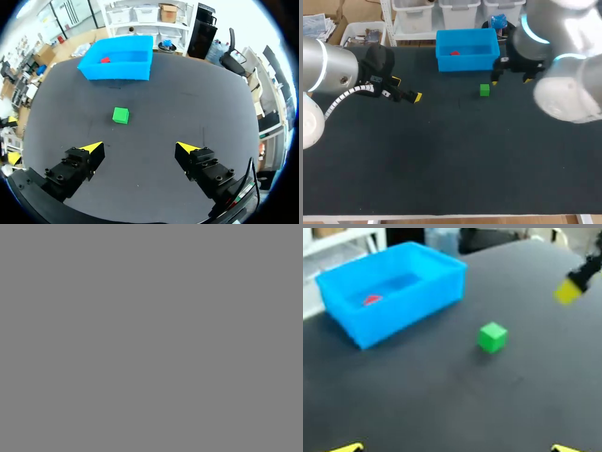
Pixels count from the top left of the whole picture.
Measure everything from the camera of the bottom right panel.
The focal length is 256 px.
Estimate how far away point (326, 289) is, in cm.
36.2
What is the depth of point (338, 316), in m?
0.379
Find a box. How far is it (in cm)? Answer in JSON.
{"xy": [402, 301], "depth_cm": 37.5}
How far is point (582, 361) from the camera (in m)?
0.383
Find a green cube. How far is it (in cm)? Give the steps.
Pixel: (493, 338)
Edge pixels: (481, 349), (502, 327)
Size in the image = √((502 - 481)² + (349 - 327)²) = 30 px
Actual size ≈ 4.6 cm
Depth = focal length × actual size / size in the image = 256 × 4.6 / 30 = 39.3 cm
